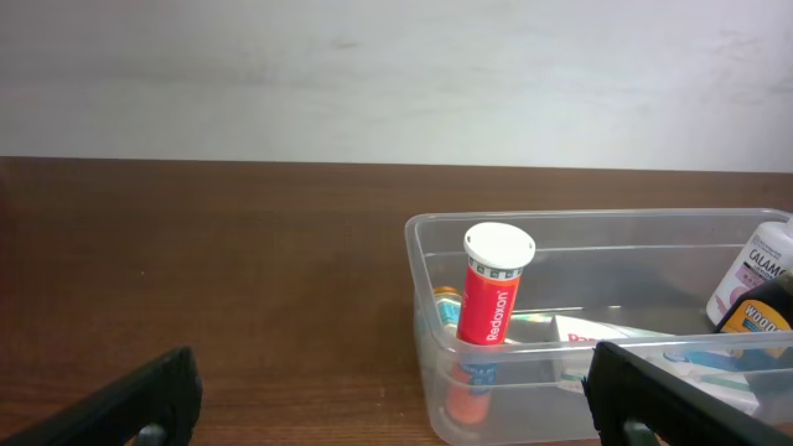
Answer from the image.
Straight-line range from the fingertips to the bottle @ x=763, y=260: 345 millimetres.
Straight-line range from the fingertips to the box @ x=628, y=266: 312 millimetres.
